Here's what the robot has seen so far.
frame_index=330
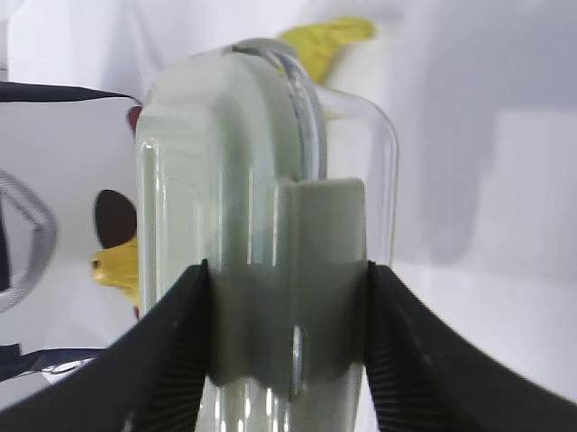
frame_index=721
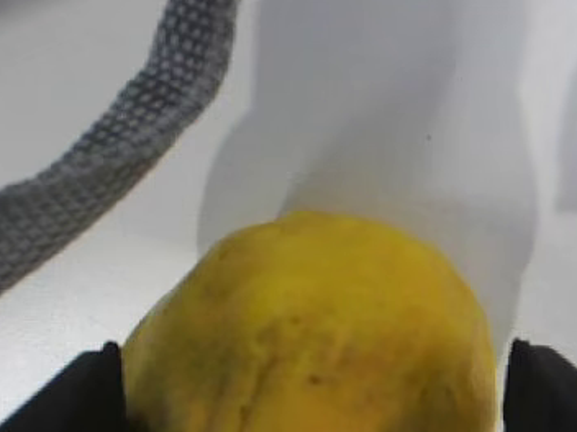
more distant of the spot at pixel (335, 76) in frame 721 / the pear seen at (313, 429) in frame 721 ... The spot at pixel (335, 76) in frame 721.
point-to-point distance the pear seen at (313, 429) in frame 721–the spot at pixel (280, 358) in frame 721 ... 1.1 cm.
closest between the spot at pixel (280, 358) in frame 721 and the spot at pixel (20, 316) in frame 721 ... The spot at pixel (280, 358) in frame 721.
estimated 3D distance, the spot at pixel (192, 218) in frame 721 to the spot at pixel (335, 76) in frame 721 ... 4.7 cm.
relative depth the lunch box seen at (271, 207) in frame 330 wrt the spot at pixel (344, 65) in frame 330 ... -14.8 cm.
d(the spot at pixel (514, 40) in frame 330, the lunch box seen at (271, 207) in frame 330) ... 14.2 cm.
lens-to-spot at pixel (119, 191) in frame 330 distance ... 38.2 cm.
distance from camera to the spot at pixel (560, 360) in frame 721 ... 10.9 cm.
